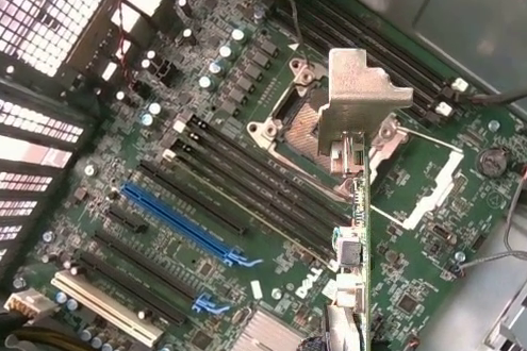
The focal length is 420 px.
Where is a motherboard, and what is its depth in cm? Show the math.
Position in the image: (185, 254)
Edge pixels: (114, 103), (439, 308)
Size in the image = √((439 - 114)² + (308 - 103)²) = 384 px
Real size ≈ 28.6 cm
Distance from the camera = focal length × real size / size in the image = 420 × 28.6 / 384 = 31.3 cm
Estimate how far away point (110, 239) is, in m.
0.309
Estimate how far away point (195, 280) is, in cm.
31.4
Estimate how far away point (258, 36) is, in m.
0.303
